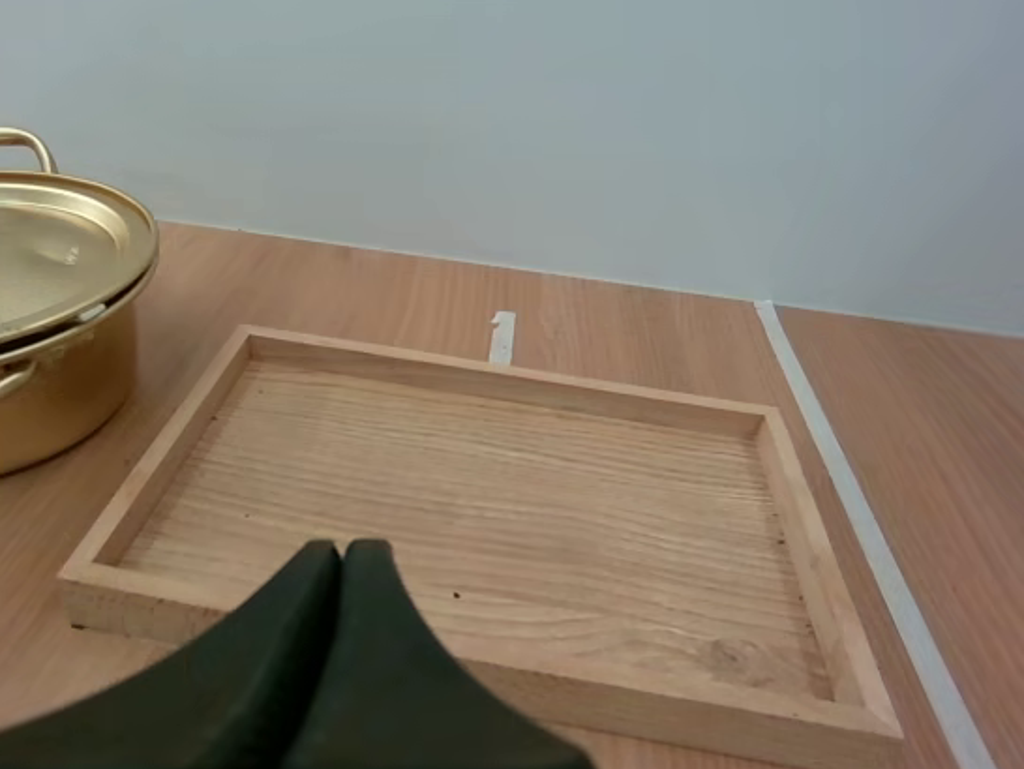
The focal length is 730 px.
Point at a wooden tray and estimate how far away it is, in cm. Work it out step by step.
Location: (614, 546)
Endpoints: (136, 466), (850, 600)
Size in the image = sqrt((850 - 136)^2 + (600 - 466)^2) = 726 px
Real size ≈ 26.1 cm
Depth = focal length * real size / size in the image = 730 * 26.1 / 726 = 26.2 cm
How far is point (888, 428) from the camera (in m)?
0.371
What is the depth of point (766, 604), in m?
0.263
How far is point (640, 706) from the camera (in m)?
0.220
